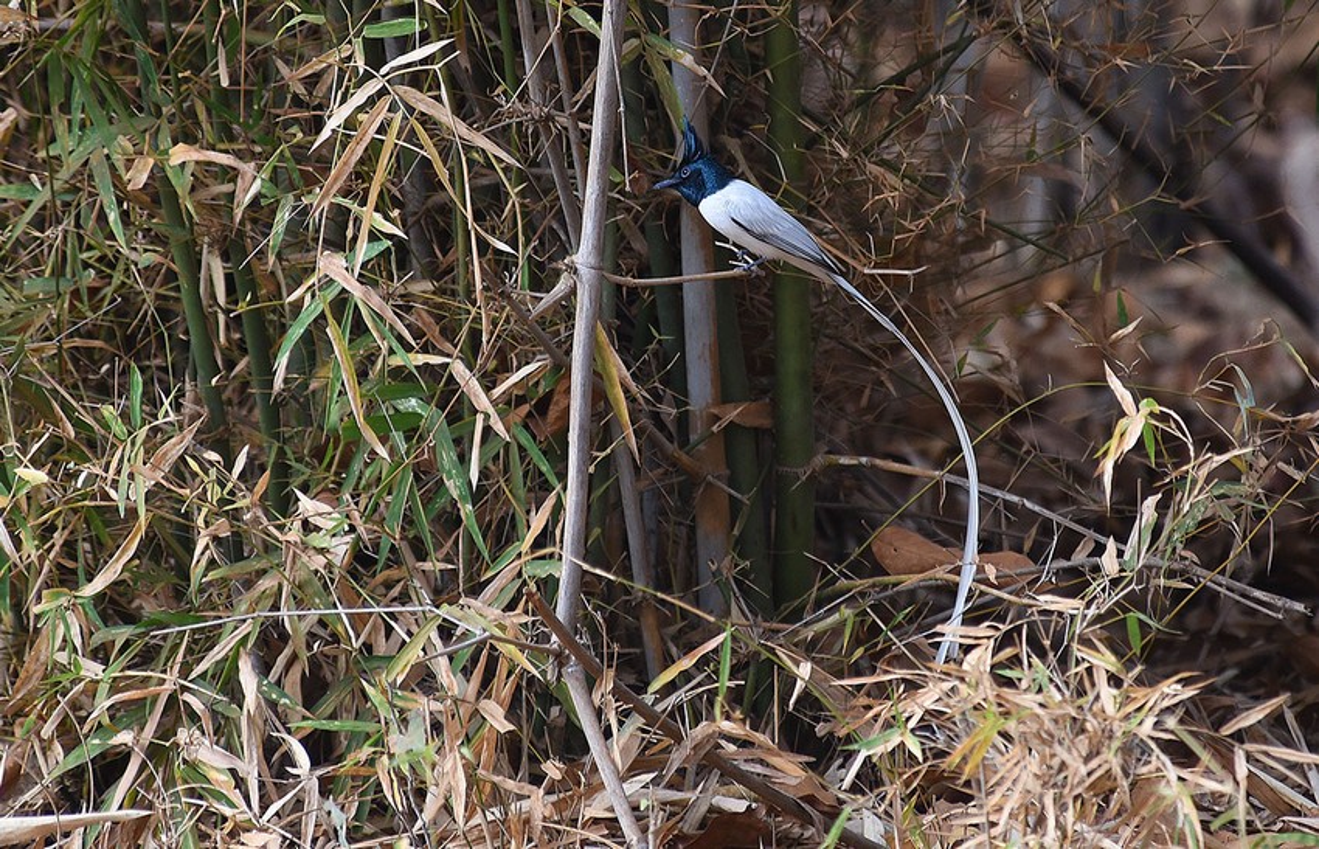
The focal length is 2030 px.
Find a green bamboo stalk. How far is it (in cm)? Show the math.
Pixel: (744, 458)
Endpoints: (722, 281), (762, 613)
Size in pixels = sqrt((762 - 722)^2 + (613 - 281)^2) = 334 px
Actual size: about 22.5 cm
Distance = focal length * actual size / size in pixels = 2030 * 22.5 / 334 = 136.8 cm
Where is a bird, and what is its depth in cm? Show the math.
Pixel: (803, 252)
Endpoints: (686, 121), (975, 573)
Size in pixels = sqrt((975 - 686)^2 + (573 - 121)^2) = 536 px
Actual size: about 31.7 cm
Distance = focal length * actual size / size in pixels = 2030 * 31.7 / 536 = 120.1 cm
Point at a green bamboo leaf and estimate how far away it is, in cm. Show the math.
Pixel: (107, 196)
Endpoints: (95, 151), (126, 252)
Size in pixels = sqrt((126 - 95)^2 + (252 - 151)^2) = 106 px
Actual size: about 6.8 cm
Distance = focal length * actual size / size in pixels = 2030 * 6.8 / 106 = 130.2 cm
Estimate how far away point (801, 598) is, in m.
1.37
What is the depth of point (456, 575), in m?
1.36
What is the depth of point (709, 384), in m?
1.33
